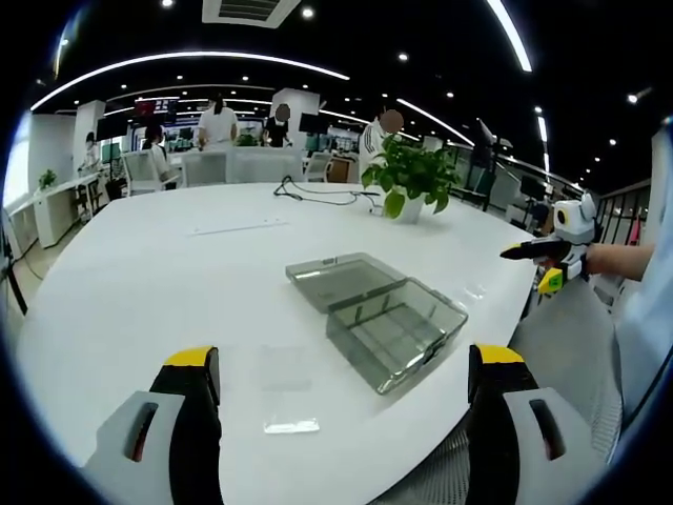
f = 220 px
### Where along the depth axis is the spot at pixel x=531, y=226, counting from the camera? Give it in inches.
approx. 148.4 in

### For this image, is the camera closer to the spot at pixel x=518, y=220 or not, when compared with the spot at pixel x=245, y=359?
no

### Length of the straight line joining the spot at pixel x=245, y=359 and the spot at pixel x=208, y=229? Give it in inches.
approx. 15.5 in

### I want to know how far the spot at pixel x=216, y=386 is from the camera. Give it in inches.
approx. 2.9 in

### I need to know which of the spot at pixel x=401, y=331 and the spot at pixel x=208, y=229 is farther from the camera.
the spot at pixel x=208, y=229

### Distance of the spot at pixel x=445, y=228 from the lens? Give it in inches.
approx. 32.3 in

